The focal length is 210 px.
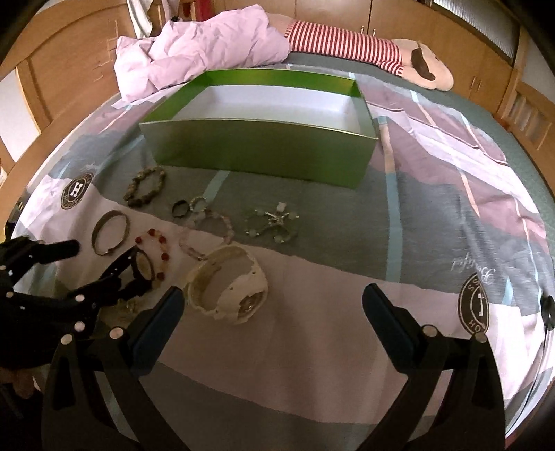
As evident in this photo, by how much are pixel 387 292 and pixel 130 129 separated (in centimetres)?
46.4

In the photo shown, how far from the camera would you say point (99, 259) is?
7.15 inches

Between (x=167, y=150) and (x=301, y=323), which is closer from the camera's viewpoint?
(x=301, y=323)

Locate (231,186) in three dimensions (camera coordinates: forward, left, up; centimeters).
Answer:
(23.8, 4.9, 4.5)

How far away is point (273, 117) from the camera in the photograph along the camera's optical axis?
1.064 feet

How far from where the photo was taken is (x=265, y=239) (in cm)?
20.1

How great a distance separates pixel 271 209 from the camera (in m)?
0.220

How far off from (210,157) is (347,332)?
0.763ft

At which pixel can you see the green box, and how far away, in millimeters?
[264, 153], 219 millimeters

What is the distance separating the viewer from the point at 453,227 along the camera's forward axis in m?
0.203

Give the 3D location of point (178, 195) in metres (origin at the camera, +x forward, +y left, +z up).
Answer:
(0.232, 0.112, 0.036)

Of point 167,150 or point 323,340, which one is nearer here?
point 323,340

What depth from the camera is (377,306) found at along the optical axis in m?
0.088

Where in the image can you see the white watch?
(227,286)

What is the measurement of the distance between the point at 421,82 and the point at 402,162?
0.704 m

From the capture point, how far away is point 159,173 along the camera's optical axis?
0.827 ft

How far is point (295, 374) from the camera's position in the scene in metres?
0.134

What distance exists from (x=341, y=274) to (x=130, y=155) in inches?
13.94

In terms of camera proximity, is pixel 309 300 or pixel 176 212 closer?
pixel 309 300
